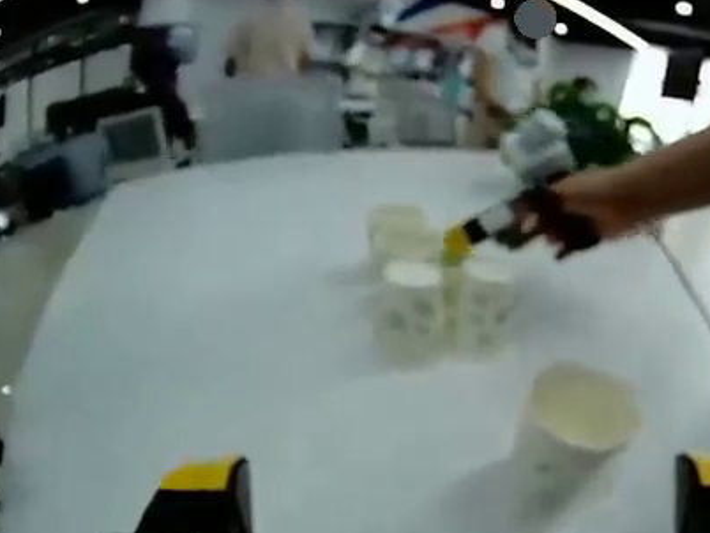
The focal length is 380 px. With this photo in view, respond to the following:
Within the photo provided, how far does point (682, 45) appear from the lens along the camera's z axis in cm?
311.1

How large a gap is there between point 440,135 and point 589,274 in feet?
8.21

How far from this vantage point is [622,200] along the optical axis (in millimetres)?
284

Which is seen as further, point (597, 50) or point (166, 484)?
point (597, 50)

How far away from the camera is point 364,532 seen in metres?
0.20

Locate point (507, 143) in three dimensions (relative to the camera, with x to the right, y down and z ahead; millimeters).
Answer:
(157, -136, 368)

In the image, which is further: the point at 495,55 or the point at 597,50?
the point at 597,50

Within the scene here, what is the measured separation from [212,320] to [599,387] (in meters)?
0.37

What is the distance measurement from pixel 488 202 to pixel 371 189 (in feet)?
0.84

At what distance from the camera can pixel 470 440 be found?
10.13 inches

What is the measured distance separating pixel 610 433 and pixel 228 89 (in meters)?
1.18

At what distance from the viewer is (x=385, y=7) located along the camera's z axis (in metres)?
4.48

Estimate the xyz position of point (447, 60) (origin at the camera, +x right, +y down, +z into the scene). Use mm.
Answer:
(1165, -3058, 4848)

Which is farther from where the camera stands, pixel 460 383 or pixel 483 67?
pixel 483 67

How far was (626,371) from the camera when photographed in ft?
1.01

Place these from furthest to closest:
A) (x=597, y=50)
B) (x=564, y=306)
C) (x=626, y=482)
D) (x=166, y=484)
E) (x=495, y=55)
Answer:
(x=597, y=50), (x=495, y=55), (x=564, y=306), (x=626, y=482), (x=166, y=484)

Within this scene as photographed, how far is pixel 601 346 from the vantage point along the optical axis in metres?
0.35

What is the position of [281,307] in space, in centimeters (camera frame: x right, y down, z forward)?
(-8.4, 4.5, 41.8)

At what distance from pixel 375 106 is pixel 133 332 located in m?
2.68

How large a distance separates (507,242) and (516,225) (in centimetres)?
3.9

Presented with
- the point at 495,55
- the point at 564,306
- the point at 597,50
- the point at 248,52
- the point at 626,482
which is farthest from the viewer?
the point at 597,50

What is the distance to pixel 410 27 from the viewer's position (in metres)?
4.68

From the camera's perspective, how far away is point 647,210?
10.75 inches
